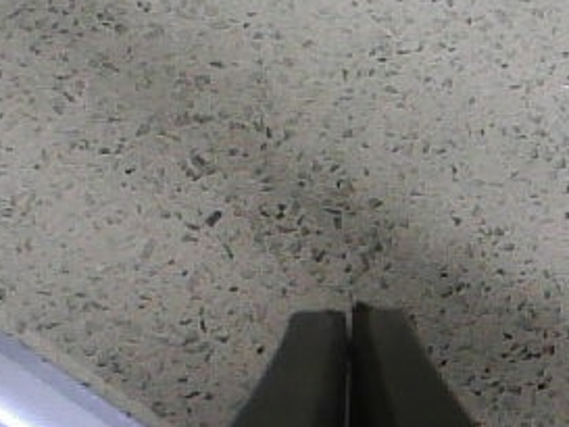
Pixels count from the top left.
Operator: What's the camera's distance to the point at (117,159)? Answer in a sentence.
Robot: From the lens, the point at (117,159) is about 22 centimeters away.
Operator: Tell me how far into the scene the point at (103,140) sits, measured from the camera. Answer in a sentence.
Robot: As far as I can tell, the point at (103,140) is 22 centimeters from the camera.
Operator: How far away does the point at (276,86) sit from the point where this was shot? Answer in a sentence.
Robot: The point at (276,86) appears at a camera distance of 23 centimeters.
